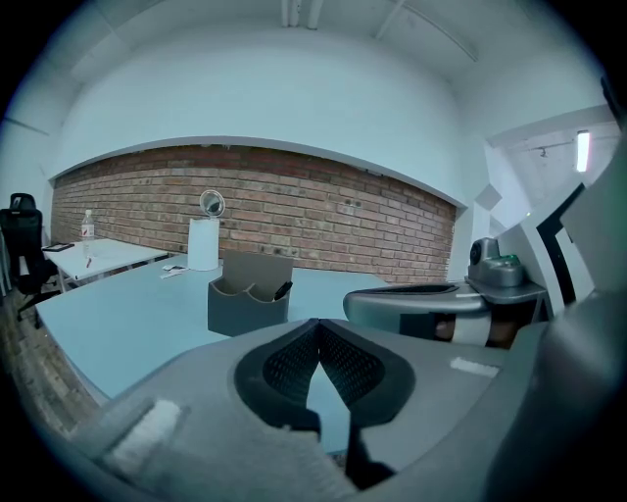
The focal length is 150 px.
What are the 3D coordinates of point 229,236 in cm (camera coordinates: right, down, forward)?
(-47.4, -6.9, 75.6)

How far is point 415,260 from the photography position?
994 millimetres

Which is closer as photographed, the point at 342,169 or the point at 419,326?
the point at 419,326

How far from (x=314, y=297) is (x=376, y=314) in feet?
1.36

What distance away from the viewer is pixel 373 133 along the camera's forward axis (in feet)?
2.29

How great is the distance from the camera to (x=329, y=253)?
86.7 centimetres

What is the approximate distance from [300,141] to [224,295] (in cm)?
74.5

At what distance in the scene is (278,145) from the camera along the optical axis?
667 millimetres

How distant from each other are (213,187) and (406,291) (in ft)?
3.16

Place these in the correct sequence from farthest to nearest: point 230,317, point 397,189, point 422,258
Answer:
point 422,258
point 397,189
point 230,317

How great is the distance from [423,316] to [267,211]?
818mm

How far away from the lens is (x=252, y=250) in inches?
30.99

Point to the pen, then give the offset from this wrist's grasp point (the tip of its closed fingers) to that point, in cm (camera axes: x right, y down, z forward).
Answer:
(282, 289), offset (-6.6, 2.0, 15.0)

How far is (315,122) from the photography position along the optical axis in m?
0.64

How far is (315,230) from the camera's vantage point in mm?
838

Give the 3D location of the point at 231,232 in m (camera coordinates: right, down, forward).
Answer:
(-0.462, -0.091, 0.756)

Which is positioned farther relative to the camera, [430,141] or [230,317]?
[430,141]

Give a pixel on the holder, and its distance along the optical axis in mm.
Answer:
(247, 304), 243 mm

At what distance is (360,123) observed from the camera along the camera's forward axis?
0.68 metres
